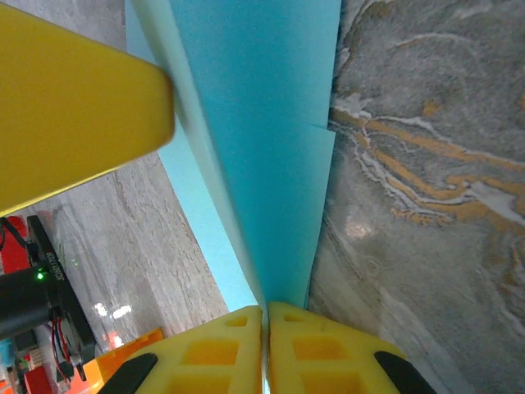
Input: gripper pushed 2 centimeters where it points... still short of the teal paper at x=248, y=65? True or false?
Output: False.
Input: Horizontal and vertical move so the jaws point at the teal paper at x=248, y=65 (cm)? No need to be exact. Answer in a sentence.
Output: Move 0 centimeters to the left and 7 centimeters up.
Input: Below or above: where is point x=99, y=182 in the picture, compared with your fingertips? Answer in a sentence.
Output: Point x=99, y=182 appears above the fingertips in the picture.
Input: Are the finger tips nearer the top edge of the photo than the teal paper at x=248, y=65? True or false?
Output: False.
